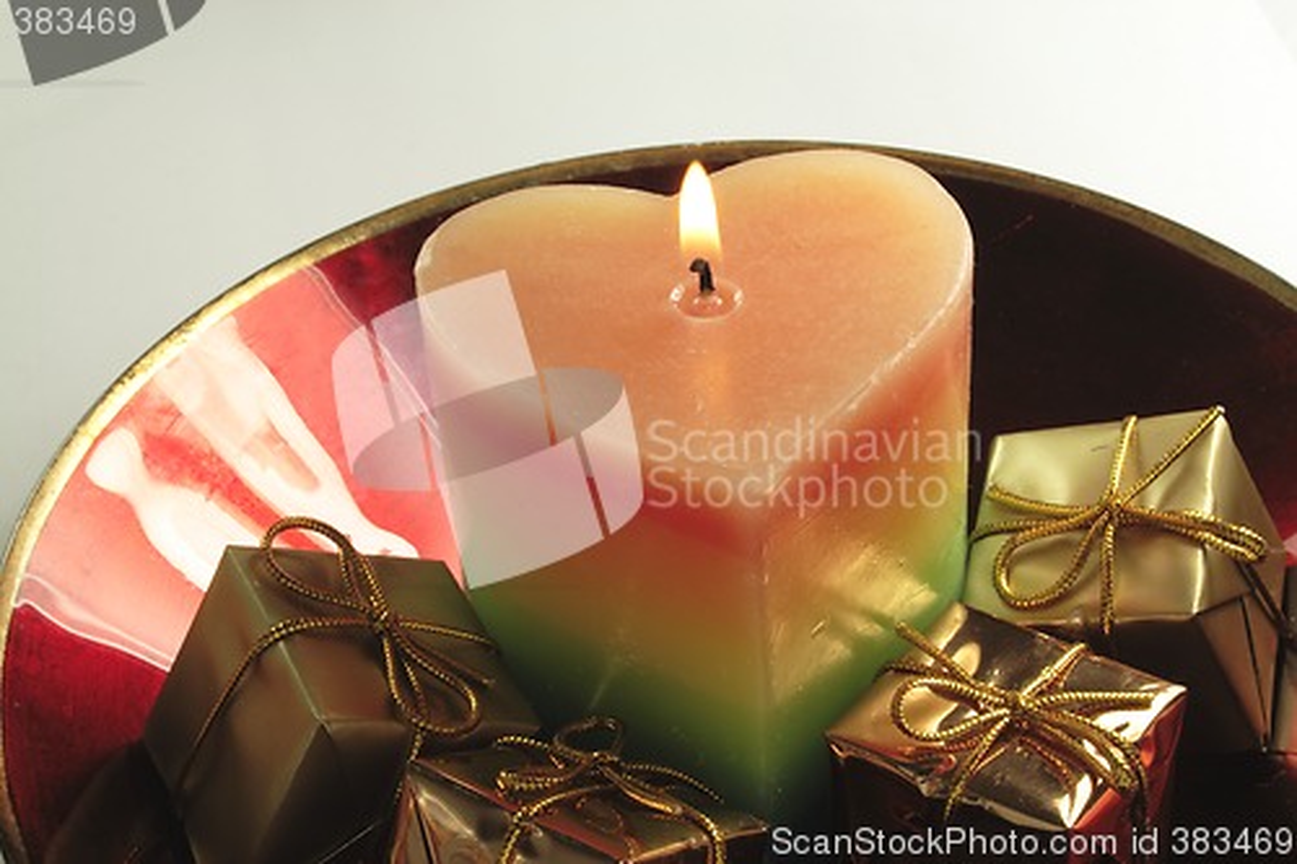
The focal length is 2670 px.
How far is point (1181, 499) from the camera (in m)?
0.364
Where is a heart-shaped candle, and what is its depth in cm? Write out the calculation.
Location: (737, 452)
Endpoints: (727, 795), (748, 162)
Size in the image = sqrt((748 - 727)^2 + (795 - 162)^2) = 633 px
Physical size: about 8.3 cm
Distance = focal length * physical size / size in the image = 2670 * 8.3 / 633 = 35.0 cm
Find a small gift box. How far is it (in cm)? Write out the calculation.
Location: (317, 696)
Endpoints: (172, 800), (463, 598)
Size in the image = sqrt((463 - 172)^2 + (800 - 598)^2) = 354 px
Physical size: about 4.7 cm
Distance = focal length * physical size / size in the image = 2670 * 4.7 / 354 = 35.4 cm
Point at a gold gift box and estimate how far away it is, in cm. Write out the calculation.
Location: (1012, 769)
Endpoints: (833, 761), (1176, 740)
Size in the image = sqrt((1176 - 833)^2 + (761 - 740)^2) = 344 px
Physical size: about 4.3 cm
Distance = focal length * physical size / size in the image = 2670 * 4.3 / 344 = 33.4 cm
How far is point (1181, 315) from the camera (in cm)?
39.6
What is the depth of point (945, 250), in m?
0.353
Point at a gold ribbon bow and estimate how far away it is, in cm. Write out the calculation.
Location: (382, 629)
Endpoints: (265, 561), (481, 707)
Size in the image = sqrt((481 - 265)^2 + (707 - 561)^2) = 261 px
Physical size: about 3.5 cm
Distance = focal length * physical size / size in the image = 2670 * 3.5 / 261 = 35.8 cm
